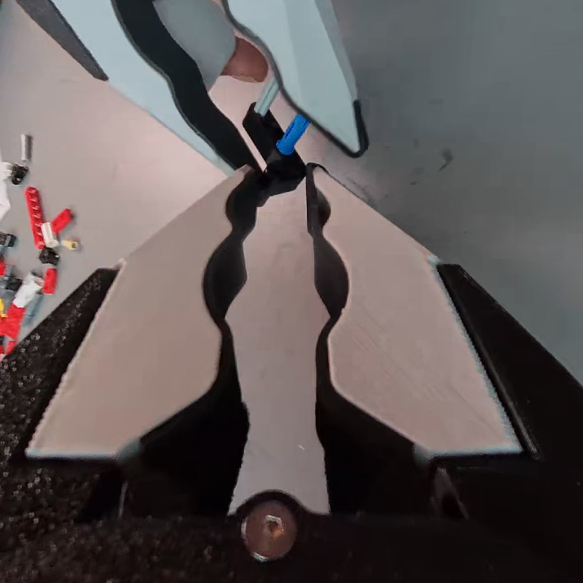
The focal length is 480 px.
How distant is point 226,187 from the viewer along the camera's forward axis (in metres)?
0.119

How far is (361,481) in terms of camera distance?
0.159 m

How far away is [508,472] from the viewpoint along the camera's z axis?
66mm

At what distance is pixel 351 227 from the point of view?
0.108m

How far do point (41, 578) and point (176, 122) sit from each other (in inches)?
4.90

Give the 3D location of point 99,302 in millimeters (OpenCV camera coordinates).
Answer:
(-35, 1, 88)

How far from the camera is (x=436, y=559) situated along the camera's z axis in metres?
0.054

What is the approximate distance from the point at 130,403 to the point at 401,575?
0.041 meters

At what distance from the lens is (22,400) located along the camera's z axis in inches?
2.86

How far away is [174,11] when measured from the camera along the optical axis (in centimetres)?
14.7

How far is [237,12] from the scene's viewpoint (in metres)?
0.114

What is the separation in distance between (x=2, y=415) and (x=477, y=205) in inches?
5.16

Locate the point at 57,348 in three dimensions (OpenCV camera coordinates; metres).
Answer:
(-0.038, 0.008, 0.080)

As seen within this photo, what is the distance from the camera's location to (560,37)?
0.134 metres

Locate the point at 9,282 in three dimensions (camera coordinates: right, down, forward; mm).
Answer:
(-184, -9, 313)
